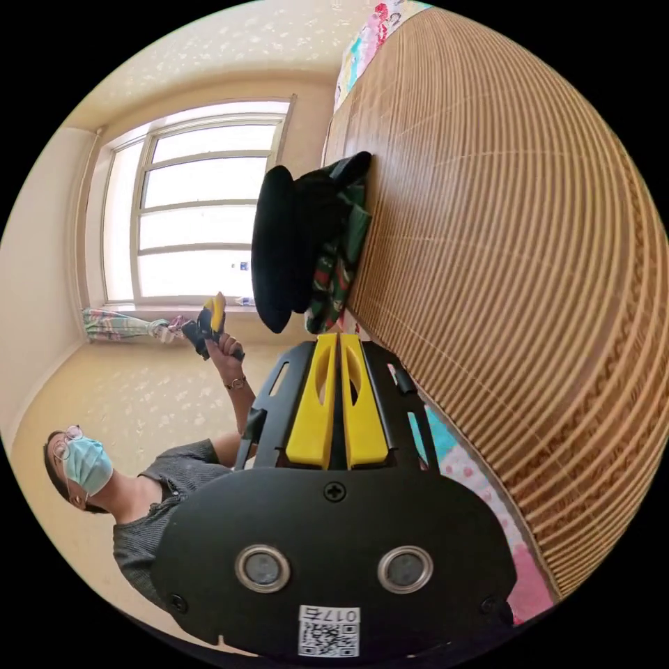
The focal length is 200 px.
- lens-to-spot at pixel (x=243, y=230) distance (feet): 4.5
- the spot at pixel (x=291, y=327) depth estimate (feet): 5.7
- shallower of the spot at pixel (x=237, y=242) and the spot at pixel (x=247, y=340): spot at pixel (x=237, y=242)
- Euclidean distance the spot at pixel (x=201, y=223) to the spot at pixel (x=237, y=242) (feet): 1.2
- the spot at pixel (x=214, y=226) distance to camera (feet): 4.2
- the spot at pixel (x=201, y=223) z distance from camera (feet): 4.1
